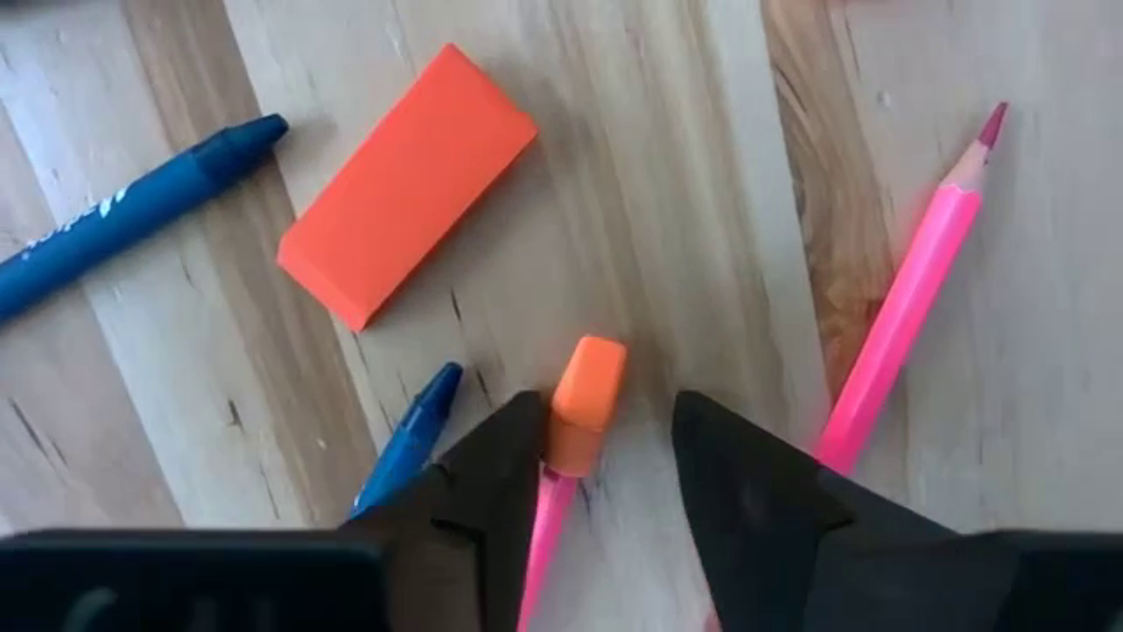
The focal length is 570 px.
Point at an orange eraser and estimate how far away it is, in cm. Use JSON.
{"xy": [453, 132], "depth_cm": 9.1}
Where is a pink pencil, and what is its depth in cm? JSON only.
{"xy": [953, 209], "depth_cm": 9.2}
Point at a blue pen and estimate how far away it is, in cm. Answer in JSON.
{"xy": [216, 164], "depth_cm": 9.3}
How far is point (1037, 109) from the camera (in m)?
0.090
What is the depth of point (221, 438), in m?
0.108
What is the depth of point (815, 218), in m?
0.095
